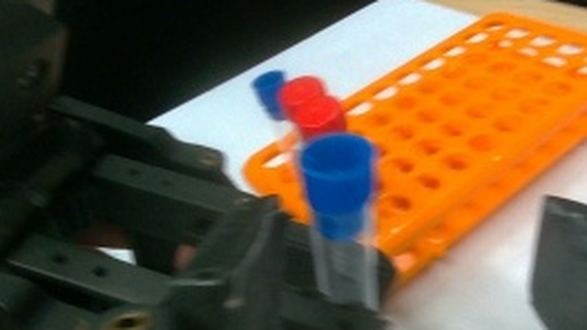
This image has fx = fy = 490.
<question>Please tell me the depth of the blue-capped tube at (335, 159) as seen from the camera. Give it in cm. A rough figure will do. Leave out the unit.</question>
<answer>10</answer>
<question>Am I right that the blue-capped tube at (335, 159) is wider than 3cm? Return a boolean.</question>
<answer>False</answer>
